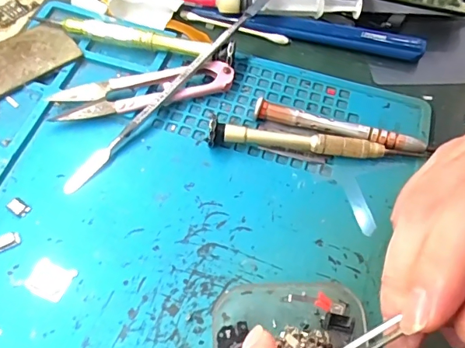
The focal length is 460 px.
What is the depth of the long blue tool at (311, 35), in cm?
29.3
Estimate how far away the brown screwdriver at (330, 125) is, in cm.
25.4
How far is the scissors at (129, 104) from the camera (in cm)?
26.1
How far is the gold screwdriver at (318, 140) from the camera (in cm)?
24.8
